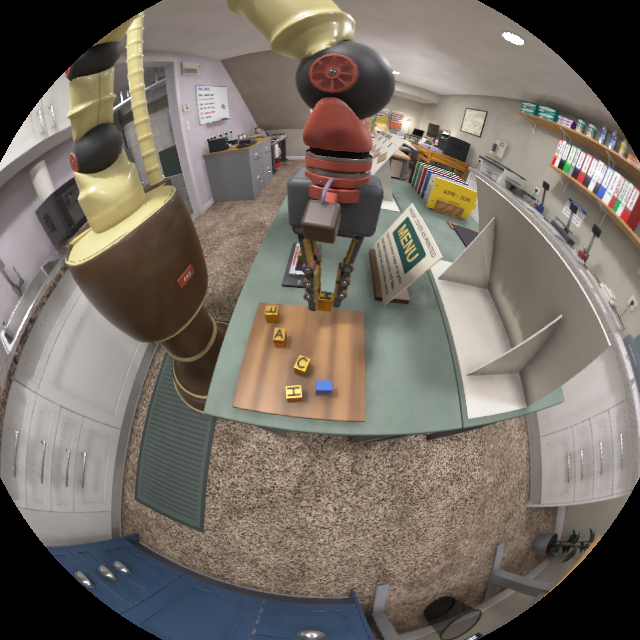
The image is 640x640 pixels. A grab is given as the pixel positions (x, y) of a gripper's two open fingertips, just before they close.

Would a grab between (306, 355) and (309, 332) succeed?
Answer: No

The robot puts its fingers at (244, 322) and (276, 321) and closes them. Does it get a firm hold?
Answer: No

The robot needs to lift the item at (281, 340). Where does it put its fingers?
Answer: [[269, 340], [292, 340]]

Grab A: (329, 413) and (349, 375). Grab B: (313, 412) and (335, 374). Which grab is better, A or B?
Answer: B

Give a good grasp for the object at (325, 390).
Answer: [[321, 374], [324, 410]]

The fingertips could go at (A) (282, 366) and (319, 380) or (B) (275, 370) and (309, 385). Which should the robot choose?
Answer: A

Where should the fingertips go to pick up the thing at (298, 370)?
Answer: [[290, 363], [315, 373]]

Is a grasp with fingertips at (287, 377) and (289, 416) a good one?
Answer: Yes

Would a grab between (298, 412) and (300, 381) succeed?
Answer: Yes

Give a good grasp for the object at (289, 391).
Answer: [[280, 395], [308, 394]]

